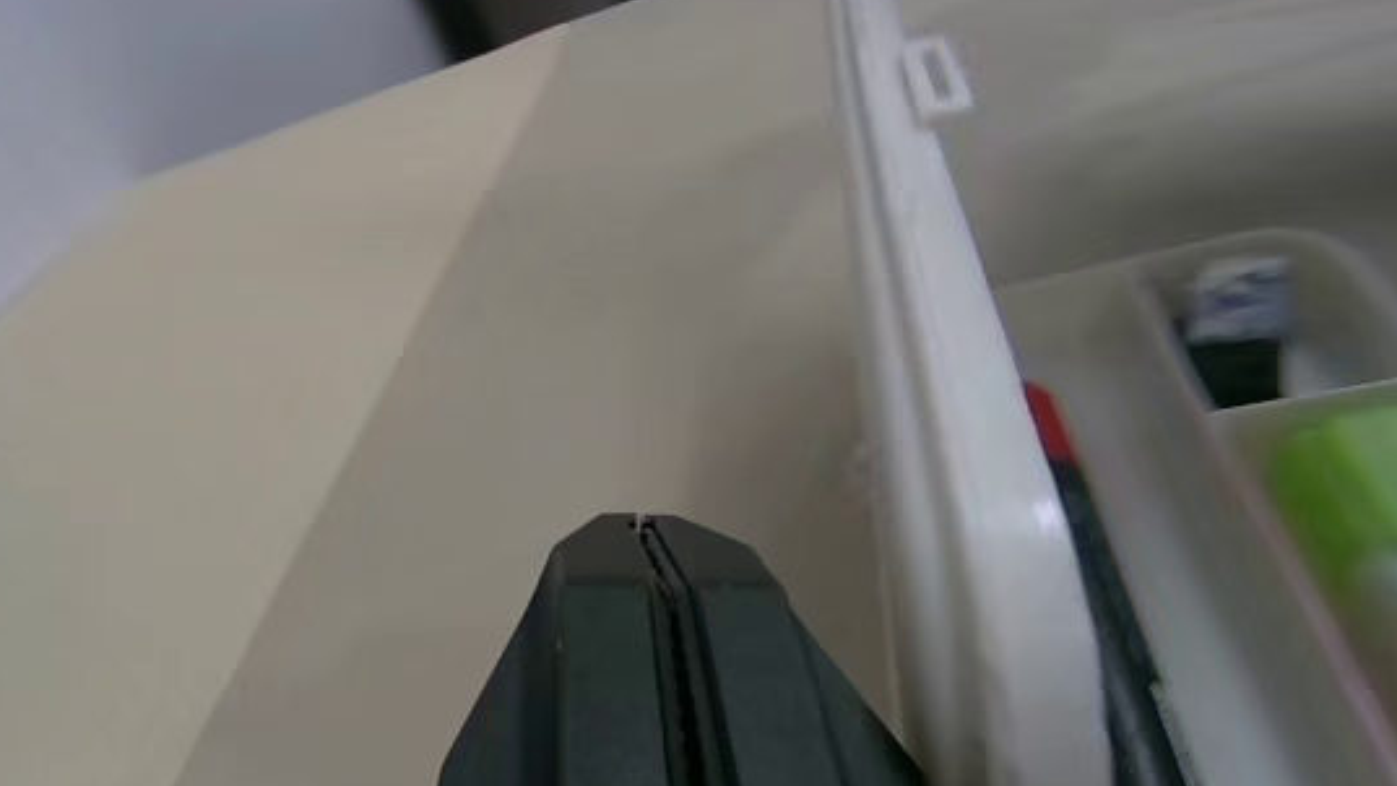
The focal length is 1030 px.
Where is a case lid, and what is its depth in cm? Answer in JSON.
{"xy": [995, 644], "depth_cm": 6.8}
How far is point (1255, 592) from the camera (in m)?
0.177
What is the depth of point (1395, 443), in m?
0.169
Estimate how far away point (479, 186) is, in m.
0.504
